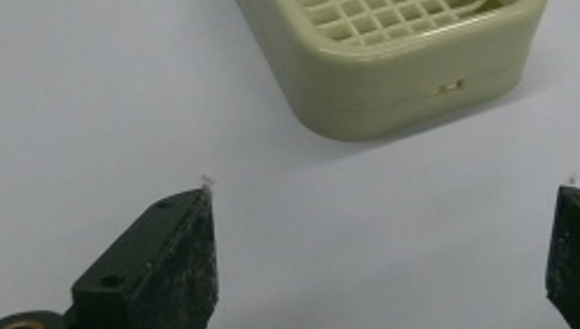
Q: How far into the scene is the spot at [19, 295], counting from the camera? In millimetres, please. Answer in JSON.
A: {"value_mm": 138}
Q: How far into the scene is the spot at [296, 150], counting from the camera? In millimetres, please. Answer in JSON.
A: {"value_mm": 162}
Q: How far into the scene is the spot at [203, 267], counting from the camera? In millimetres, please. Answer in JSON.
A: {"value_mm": 94}
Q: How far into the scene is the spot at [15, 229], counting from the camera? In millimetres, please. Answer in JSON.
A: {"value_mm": 150}
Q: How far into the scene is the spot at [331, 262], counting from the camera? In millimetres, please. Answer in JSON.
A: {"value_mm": 138}
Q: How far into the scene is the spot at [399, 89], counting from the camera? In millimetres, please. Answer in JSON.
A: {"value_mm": 149}
